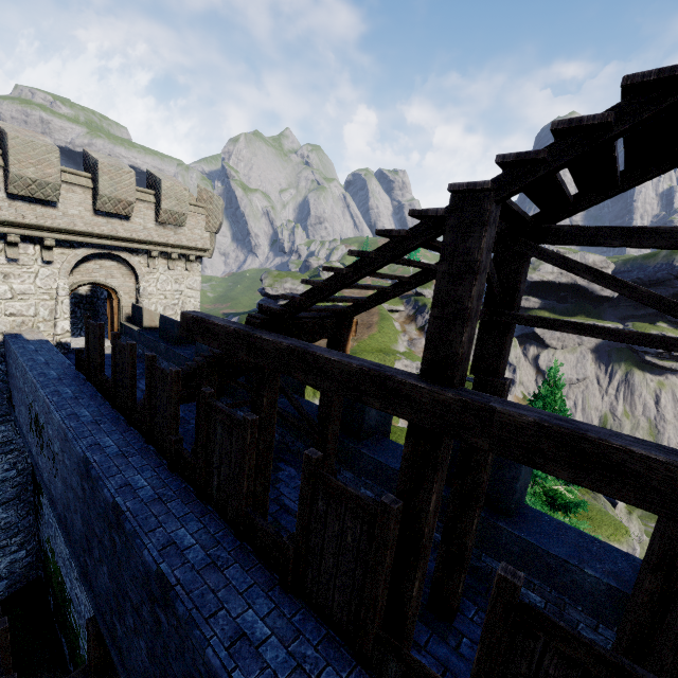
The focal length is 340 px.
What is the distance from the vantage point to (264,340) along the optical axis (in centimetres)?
411

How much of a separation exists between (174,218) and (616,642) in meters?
18.5

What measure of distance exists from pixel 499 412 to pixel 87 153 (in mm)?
17057

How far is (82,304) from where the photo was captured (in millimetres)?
21109

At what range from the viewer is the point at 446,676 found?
405 cm

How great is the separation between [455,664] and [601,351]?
3125 inches

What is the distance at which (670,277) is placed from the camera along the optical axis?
200ft

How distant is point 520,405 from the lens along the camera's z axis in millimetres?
2738

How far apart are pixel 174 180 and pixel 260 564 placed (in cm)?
1691

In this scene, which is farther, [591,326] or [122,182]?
[122,182]

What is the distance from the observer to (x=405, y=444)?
3277mm

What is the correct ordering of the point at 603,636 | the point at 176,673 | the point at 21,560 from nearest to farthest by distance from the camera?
the point at 176,673
the point at 603,636
the point at 21,560

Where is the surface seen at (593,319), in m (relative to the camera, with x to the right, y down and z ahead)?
(50.45, -3.88, 67.12)

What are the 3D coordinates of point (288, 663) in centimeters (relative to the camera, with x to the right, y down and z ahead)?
(-46, 296, 309)

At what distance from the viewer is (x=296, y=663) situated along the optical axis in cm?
310

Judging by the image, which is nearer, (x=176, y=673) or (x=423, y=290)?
(x=176, y=673)

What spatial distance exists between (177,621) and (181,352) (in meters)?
9.78

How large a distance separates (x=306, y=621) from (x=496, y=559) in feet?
11.1

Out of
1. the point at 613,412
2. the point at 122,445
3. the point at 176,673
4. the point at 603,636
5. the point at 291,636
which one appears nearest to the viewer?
the point at 291,636

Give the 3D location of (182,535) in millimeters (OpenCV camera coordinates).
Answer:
(-2002, 2518, 4344)

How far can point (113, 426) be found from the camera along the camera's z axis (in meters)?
6.73

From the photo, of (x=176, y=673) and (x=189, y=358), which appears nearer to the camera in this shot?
(x=176, y=673)

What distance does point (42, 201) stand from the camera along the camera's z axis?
12.0 meters
